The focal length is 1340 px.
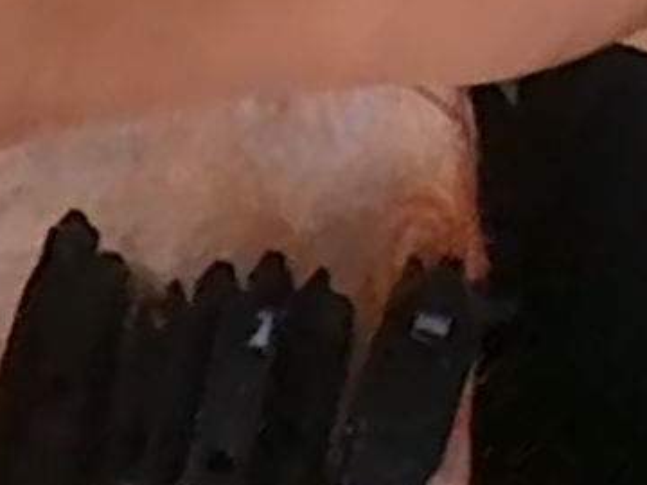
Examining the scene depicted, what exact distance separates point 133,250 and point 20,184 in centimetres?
3.3

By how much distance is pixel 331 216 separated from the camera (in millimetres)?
327

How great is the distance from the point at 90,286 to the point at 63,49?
0.218 feet

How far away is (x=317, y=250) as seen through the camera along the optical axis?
324 millimetres

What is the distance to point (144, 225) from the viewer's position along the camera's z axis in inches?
12.88

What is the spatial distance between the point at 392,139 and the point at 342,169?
0.59 inches

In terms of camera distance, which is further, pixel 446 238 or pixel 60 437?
pixel 446 238

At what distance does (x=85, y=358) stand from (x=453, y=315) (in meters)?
0.08

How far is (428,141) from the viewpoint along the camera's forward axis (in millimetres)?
334

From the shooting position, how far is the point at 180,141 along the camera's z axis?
13.09 inches

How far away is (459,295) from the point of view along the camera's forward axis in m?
0.30

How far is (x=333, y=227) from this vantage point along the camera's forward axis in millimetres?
327

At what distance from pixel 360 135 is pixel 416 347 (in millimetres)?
63

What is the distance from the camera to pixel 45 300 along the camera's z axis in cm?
29.7

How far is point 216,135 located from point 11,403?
8.6cm

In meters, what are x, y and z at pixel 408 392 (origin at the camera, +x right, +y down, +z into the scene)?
(0.019, 0.033, 0.296)

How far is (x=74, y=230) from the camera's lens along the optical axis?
1.012 ft

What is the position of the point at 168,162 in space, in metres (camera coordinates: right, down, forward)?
(-0.038, -0.020, 0.331)

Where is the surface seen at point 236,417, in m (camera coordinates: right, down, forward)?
(-0.018, 0.036, 0.272)

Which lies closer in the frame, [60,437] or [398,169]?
[60,437]
